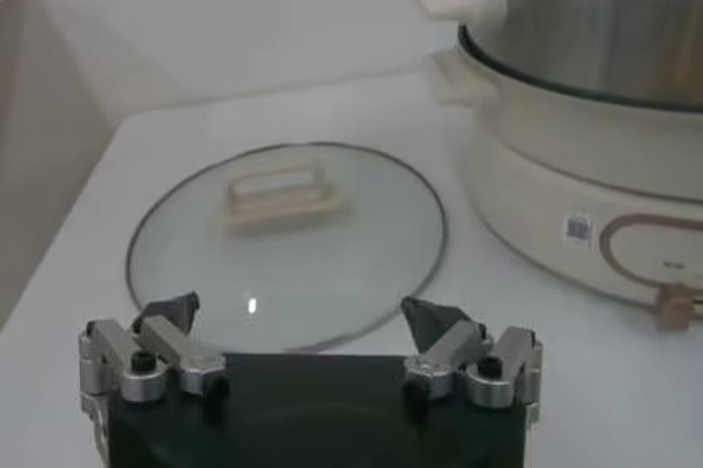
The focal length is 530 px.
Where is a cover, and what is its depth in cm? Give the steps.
Pixel: (288, 246)
Endpoints: (127, 260), (444, 235)
Size in pixels = √((444 - 127)² + (260 - 235)²) = 318 px
Real size ≈ 27.0 cm
Depth = focal length · real size / size in pixels = 530 · 27.0 / 318 = 45.0 cm
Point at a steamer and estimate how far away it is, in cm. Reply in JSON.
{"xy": [639, 122], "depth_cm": 27.3}
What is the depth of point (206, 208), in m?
0.510
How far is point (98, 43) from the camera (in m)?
0.700
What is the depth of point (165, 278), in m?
0.433
